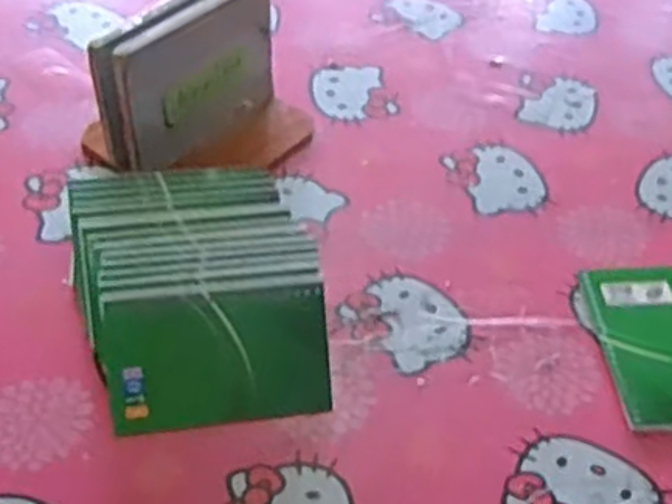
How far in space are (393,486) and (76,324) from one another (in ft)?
0.75

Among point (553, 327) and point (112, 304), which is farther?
point (553, 327)

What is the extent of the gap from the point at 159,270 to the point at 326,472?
0.16 metres

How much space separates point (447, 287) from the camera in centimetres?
62.4

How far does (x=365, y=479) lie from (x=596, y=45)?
52.1cm

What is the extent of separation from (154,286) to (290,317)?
0.08 m

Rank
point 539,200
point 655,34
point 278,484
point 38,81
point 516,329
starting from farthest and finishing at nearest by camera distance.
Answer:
point 655,34, point 38,81, point 539,200, point 516,329, point 278,484

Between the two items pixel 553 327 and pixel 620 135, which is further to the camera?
pixel 620 135

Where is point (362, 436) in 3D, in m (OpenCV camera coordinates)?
(0.016, 0.111, 0.540)

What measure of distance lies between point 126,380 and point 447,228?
264 mm

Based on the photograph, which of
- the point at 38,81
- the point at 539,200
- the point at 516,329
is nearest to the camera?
the point at 516,329

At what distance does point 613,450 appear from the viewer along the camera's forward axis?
1.779ft

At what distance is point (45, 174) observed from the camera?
68.7 cm

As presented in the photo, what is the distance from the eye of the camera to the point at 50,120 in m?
0.74

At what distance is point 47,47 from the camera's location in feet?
2.63

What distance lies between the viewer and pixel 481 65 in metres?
0.81

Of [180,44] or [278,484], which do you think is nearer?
[278,484]

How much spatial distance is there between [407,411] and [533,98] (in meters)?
0.35

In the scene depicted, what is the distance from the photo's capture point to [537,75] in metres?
0.81

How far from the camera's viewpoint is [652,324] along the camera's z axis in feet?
1.98

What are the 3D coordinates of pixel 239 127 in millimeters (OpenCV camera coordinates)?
(-78, -102, 732)

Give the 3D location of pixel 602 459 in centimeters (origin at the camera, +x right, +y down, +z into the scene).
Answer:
(16.2, 12.6, 53.8)

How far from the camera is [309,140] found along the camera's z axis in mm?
728
